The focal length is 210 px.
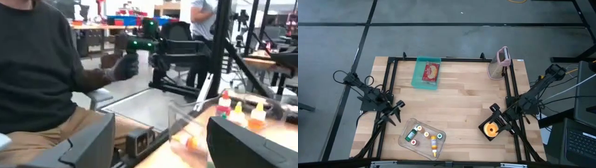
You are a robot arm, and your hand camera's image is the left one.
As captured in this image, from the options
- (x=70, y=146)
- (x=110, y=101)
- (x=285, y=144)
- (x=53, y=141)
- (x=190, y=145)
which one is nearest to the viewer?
(x=70, y=146)

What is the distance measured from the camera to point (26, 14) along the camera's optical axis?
27.47 inches

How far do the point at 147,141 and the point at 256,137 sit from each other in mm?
390

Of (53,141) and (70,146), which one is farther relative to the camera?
(53,141)

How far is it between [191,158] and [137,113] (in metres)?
2.261

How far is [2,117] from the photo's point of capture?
2.217ft

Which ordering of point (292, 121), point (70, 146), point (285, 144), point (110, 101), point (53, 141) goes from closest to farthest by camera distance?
point (70, 146) → point (285, 144) → point (292, 121) → point (53, 141) → point (110, 101)

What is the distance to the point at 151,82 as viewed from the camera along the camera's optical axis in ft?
3.039

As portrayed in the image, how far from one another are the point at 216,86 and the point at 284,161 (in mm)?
724

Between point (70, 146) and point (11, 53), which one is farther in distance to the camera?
point (11, 53)

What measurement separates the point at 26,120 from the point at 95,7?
143.55 inches

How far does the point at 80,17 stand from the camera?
3742 mm

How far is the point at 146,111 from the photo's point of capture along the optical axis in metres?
2.706

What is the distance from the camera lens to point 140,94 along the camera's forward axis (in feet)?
11.103

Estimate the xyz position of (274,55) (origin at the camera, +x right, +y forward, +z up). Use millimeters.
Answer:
(311, 518, 71)

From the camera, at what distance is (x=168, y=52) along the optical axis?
2.861 ft

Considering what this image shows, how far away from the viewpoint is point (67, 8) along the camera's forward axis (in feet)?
12.204

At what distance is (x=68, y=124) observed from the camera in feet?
2.809

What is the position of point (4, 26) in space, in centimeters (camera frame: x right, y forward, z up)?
(-46.9, 65.2, 18.7)

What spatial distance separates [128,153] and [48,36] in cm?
56.3

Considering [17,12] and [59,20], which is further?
[59,20]

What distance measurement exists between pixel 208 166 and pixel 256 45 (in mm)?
2019

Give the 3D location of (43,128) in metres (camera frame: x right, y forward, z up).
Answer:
(-0.396, 0.757, -0.167)
